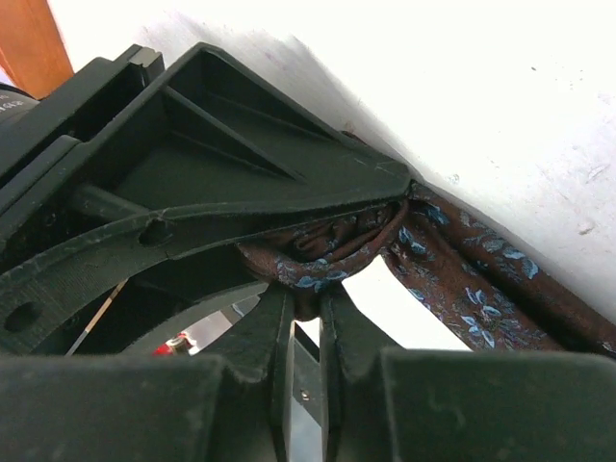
How distant is the point at (463, 89) from the point at (601, 390)?
[1] 2.7cm [2] 6.2cm [3] 4.1cm [4] 9.5cm
-> 4
From the camera, how far is the point at (274, 216)?
[1] 11.8cm [2] 20.5cm
-> 1
Compute the norm of the vector from the point at (315, 44) to the point at (274, 216).
[1] 6.4cm [2] 10.2cm
-> 1
Any idea how far the point at (450, 206) is from the point at (445, 58)?
[1] 2.6cm [2] 7.8cm [3] 4.5cm [4] 13.7cm
-> 3
From the camera, how far is the point at (450, 206)?
[1] 20.4cm [2] 31.8cm [3] 49.6cm [4] 13.1cm
-> 4
What is the distance between the camera and the point at (445, 58)?
[1] 18.1cm [2] 10.8cm [3] 30.4cm
-> 2
